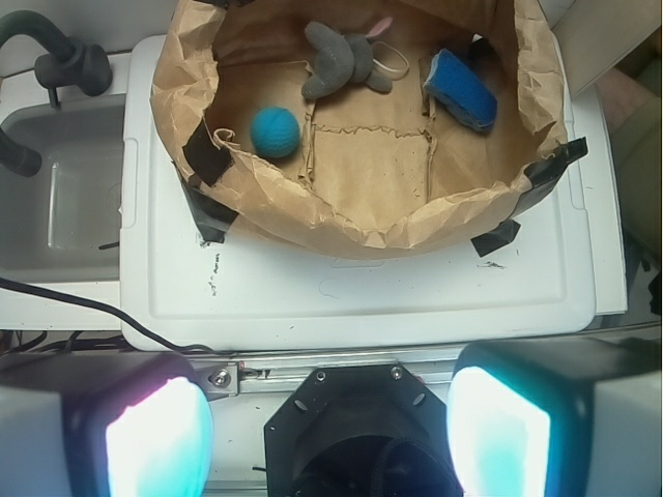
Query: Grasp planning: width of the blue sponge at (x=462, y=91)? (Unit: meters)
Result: 0.033 meters
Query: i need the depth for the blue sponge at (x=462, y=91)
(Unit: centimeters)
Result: 27.0 centimeters
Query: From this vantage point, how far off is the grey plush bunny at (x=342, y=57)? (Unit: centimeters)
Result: 27.0 centimeters
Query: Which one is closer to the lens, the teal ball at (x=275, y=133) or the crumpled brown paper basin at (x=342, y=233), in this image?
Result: the crumpled brown paper basin
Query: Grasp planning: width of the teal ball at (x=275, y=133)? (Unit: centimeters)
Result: 4.2 centimeters
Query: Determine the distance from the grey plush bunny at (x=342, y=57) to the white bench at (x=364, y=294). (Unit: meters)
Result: 0.195 meters
